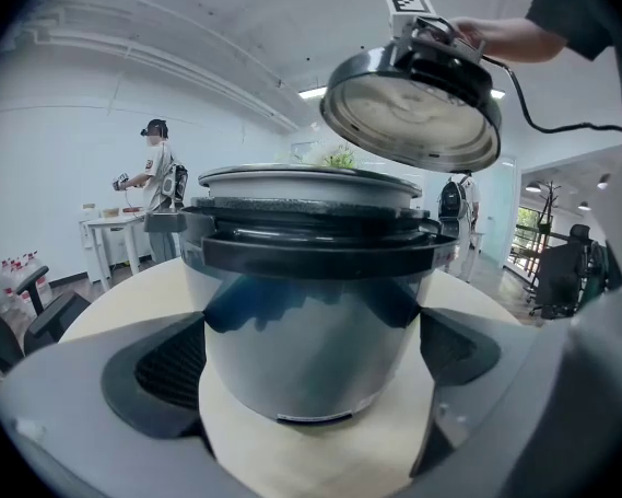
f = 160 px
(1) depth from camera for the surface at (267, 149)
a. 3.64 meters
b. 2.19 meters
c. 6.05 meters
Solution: a
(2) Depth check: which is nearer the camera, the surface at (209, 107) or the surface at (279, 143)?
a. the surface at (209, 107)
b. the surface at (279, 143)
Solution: a
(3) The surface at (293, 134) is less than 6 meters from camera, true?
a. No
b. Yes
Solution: b
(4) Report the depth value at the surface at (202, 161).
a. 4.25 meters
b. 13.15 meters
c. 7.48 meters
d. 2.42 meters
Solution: d
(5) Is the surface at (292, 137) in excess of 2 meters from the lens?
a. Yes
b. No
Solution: a
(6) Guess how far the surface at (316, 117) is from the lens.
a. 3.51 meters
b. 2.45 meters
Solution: a
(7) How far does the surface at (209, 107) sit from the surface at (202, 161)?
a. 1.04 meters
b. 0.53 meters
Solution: a
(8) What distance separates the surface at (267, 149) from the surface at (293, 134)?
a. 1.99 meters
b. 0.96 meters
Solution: b
